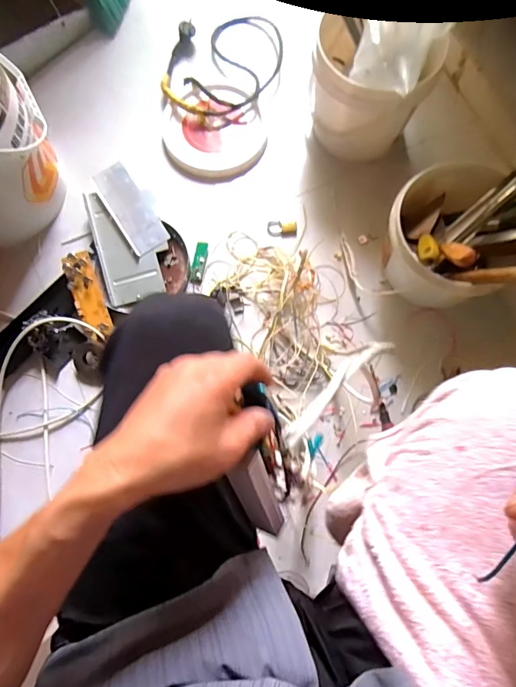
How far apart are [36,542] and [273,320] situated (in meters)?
0.596

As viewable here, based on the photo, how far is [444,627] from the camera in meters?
0.324

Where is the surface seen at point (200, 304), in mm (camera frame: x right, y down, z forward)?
(-55, -38, 418)

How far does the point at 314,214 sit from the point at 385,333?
0.283 metres

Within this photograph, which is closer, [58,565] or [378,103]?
[58,565]

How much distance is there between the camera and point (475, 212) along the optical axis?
708 millimetres

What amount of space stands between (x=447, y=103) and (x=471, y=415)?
31.82 inches

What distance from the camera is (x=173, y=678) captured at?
316 millimetres

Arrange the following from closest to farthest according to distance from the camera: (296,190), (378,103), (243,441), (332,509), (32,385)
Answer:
1. (243,441)
2. (332,509)
3. (378,103)
4. (32,385)
5. (296,190)

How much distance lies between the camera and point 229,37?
99.1 centimetres

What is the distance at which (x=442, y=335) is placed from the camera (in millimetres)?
813

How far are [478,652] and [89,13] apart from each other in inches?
50.15

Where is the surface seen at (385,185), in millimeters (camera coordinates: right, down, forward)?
(280, -347, 942)

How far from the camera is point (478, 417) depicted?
376 millimetres

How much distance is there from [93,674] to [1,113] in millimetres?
748

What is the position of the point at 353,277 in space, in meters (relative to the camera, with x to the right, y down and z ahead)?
(0.186, -0.128, 0.837)

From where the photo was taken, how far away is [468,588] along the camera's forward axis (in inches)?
12.85

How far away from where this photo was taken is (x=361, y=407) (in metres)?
0.793

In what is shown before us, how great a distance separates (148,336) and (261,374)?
13.8 centimetres

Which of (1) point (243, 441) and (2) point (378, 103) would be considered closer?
(1) point (243, 441)

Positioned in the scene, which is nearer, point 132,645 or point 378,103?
point 132,645

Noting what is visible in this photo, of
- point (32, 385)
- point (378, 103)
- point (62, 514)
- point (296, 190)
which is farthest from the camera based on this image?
point (296, 190)

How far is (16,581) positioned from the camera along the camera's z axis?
259mm
